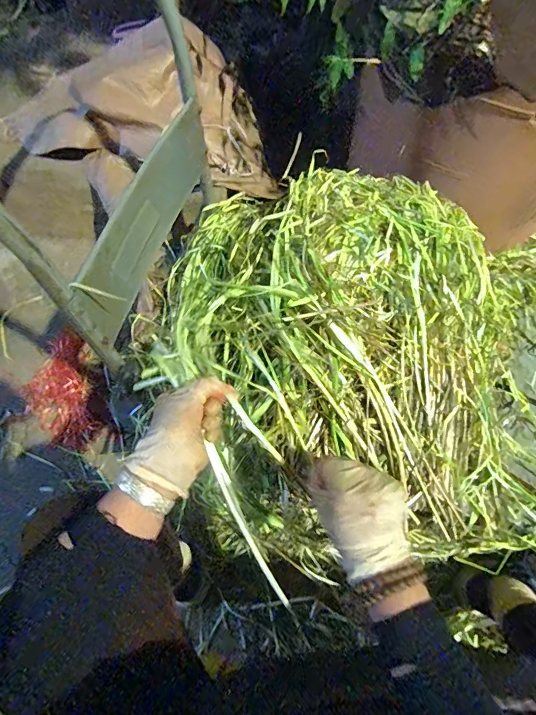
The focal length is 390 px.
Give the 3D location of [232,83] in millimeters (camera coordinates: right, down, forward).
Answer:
(-98, -758, 1084)

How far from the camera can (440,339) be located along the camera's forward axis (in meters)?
0.601

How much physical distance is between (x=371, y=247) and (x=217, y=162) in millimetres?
607

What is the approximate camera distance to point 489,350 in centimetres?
77.4

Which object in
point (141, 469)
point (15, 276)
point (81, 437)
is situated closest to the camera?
point (141, 469)

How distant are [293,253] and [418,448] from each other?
356 mm

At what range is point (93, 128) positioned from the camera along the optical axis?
1.018 m

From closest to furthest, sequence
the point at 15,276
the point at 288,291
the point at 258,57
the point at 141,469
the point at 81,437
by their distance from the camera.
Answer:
the point at 141,469
the point at 288,291
the point at 81,437
the point at 258,57
the point at 15,276

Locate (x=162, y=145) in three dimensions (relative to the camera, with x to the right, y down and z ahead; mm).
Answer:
(-179, -358, 661)

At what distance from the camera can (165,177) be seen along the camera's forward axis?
0.698 m

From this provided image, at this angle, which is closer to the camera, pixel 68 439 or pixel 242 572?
pixel 242 572

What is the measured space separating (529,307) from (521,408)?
0.269 meters

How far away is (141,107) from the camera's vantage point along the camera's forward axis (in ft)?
3.303

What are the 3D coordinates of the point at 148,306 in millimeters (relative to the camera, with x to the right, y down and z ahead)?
(-253, -108, 828)

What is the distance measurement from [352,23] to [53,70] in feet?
2.997

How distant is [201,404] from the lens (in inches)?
16.96

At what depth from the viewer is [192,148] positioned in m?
0.760

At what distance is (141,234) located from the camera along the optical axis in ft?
2.158

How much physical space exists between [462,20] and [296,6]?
48.1 centimetres

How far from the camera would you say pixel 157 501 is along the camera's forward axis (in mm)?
390

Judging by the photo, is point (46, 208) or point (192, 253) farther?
point (46, 208)

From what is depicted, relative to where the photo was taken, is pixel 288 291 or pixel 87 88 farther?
pixel 87 88

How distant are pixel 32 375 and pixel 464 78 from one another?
1.158 metres
